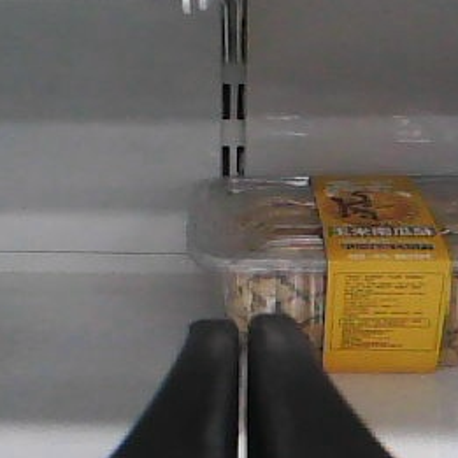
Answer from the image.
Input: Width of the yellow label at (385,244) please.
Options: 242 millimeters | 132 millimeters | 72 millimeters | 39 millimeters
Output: 72 millimeters
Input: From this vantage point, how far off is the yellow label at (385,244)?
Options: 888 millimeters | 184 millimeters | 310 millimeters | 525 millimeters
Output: 525 millimeters
